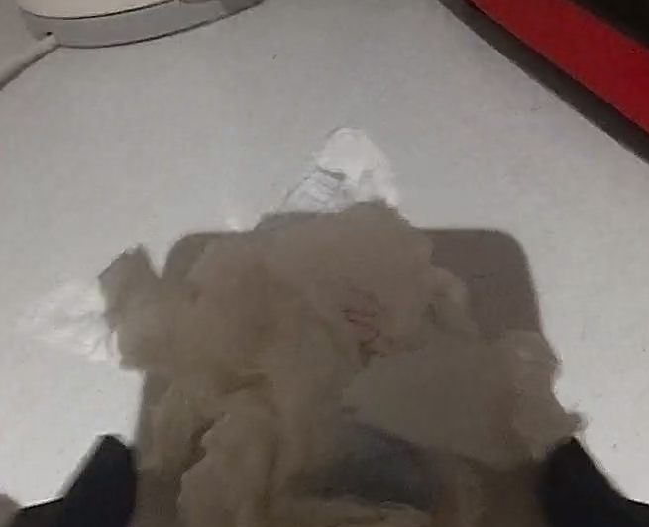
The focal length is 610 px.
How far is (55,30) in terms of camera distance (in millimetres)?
223

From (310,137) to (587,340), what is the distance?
9.8 cm

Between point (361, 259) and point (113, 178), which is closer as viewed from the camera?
point (361, 259)

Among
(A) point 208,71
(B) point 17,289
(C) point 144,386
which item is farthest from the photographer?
(A) point 208,71

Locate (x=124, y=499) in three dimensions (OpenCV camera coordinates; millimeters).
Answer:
(-35, 41, 96)

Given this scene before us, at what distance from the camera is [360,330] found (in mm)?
106

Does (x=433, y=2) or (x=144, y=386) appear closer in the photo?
(x=144, y=386)

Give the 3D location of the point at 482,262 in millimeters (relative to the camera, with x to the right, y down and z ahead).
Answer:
(39, -1, 147)

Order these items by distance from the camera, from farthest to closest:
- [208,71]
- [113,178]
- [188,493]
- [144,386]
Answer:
[208,71] → [113,178] → [144,386] → [188,493]

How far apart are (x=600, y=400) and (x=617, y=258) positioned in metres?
0.041

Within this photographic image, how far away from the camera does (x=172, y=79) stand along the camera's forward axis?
205 millimetres

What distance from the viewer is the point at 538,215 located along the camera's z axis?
15.5 cm

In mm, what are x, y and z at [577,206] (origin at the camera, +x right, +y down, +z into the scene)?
(69, -16, 156)

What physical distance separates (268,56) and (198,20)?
0.123 ft

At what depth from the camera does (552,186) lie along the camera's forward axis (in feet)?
0.527

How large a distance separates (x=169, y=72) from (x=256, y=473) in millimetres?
158

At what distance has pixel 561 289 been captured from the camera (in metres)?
0.141

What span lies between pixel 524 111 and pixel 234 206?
9.4cm

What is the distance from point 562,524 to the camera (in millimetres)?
91

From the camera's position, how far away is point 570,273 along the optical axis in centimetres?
14.3

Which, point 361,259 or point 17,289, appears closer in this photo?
point 361,259

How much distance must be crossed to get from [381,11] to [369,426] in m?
0.174

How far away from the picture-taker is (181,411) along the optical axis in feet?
0.366
